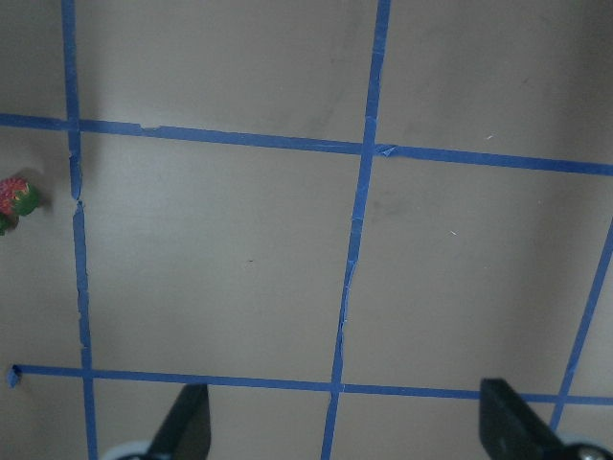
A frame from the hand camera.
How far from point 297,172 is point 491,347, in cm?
25.7 cm
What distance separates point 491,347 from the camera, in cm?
43.7 cm
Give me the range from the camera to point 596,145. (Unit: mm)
381 mm
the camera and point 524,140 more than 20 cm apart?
yes
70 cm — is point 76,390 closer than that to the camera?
yes
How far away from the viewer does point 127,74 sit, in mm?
352 mm
